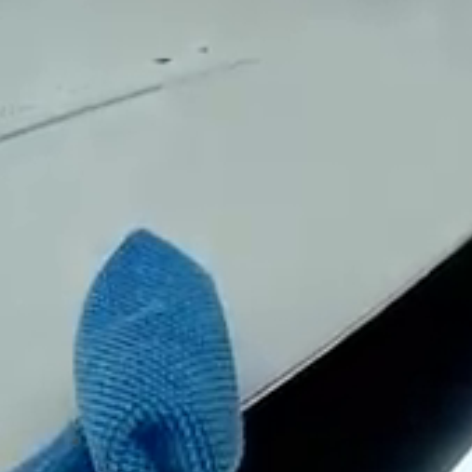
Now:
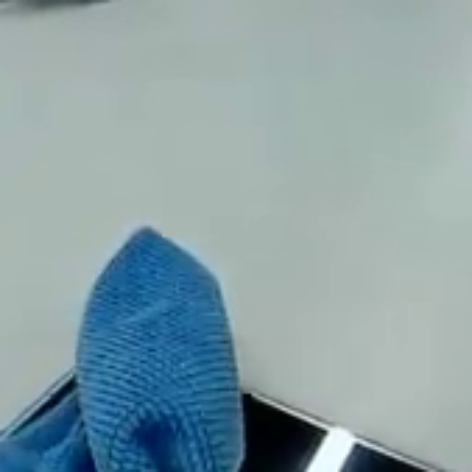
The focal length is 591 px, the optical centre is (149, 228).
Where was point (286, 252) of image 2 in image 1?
out of view
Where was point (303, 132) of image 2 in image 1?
out of view
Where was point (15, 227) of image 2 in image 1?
[417, 123]
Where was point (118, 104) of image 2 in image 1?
[453, 58]
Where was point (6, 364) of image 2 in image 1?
[450, 199]
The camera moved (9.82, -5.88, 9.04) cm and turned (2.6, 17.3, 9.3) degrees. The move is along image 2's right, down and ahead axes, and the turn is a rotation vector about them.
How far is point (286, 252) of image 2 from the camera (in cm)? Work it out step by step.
In image 1: out of view, so can't triangulate
Estimated depth: about 22.3 cm
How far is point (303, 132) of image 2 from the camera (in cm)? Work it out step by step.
In image 1: out of view, so can't triangulate
Estimated depth: about 31.4 cm
